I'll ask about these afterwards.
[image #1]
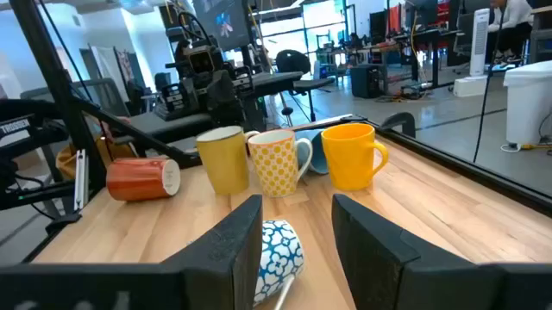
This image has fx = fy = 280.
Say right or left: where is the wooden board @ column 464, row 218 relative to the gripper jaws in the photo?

right

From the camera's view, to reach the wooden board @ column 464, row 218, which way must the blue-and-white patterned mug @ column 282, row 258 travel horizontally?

right

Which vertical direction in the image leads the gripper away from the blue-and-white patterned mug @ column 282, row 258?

up

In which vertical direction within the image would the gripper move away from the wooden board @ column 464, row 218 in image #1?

up

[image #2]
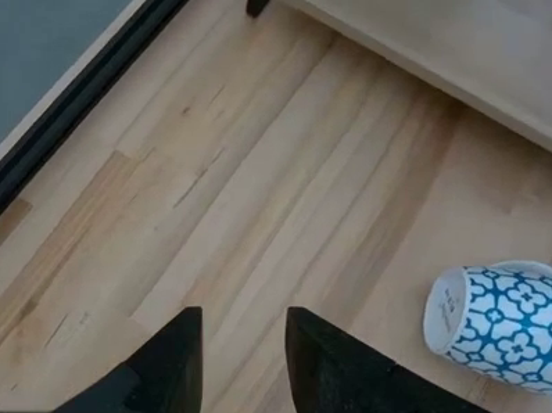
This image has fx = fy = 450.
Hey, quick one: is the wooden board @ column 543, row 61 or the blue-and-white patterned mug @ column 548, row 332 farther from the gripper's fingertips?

the wooden board

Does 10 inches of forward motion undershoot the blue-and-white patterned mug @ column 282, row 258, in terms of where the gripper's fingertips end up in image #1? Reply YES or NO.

NO

